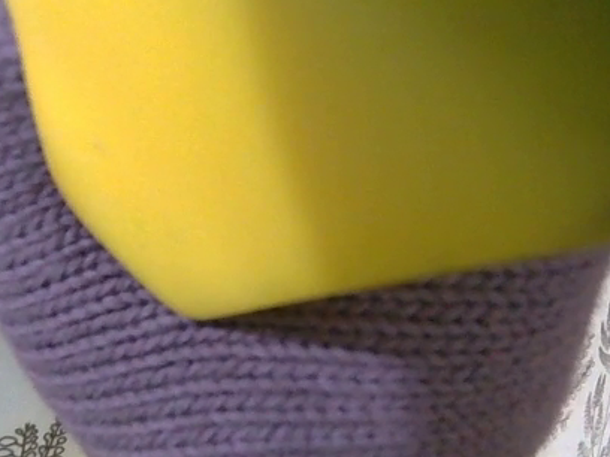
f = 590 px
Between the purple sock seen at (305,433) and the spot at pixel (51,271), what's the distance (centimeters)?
It's about 2.2cm.
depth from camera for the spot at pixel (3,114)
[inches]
Somewhere near 1.6in.
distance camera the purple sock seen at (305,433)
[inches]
Around 1.7in.
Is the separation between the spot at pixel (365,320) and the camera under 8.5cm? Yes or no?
Yes
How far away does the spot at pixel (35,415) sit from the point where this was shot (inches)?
3.1in from the camera.
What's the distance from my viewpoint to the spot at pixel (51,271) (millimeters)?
I'd estimate 42mm.
